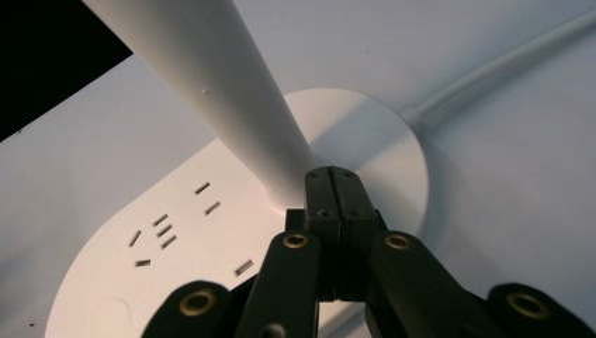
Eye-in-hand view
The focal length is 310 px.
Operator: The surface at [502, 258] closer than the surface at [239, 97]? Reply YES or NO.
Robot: NO
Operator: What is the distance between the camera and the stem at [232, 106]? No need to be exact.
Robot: The stem at [232, 106] has a depth from the camera of 3 inches.
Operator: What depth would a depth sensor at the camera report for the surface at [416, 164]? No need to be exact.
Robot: The surface at [416, 164] is at a depth of 5 inches.
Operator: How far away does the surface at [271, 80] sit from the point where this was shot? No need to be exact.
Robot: The picture puts the surface at [271, 80] at a depth of 3 inches.
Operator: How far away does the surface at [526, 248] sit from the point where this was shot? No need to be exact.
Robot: The picture puts the surface at [526, 248] at a depth of 5 inches.
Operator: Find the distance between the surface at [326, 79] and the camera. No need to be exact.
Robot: The picture puts the surface at [326, 79] at a depth of 8 inches.
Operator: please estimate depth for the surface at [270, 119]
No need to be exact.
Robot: The camera depth at the surface at [270, 119] is 3 inches.
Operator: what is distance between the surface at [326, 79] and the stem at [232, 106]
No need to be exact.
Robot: The stem at [232, 106] lies at a distance from the surface at [326, 79] of about 5 inches.
